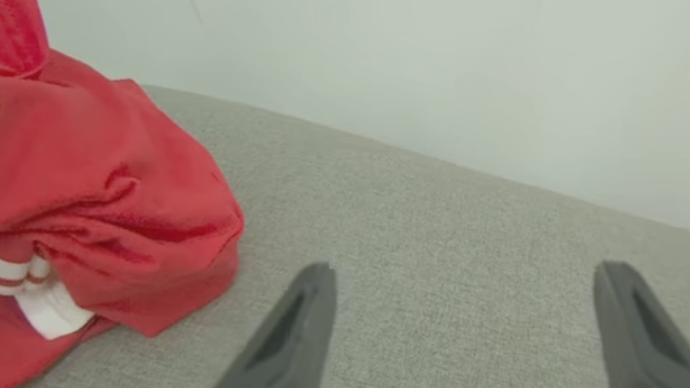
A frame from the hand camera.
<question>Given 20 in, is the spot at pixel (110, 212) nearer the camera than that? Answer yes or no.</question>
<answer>Yes</answer>
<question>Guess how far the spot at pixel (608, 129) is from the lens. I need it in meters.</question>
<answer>Around 0.590 m</answer>
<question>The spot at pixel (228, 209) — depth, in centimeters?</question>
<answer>Around 28.1 cm</answer>
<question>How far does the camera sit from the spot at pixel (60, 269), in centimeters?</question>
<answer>Around 23.6 cm</answer>
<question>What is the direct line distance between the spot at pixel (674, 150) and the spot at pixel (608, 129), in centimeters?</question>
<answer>Around 6.8 cm</answer>
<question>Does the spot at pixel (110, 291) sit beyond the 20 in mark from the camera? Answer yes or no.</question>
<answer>No</answer>
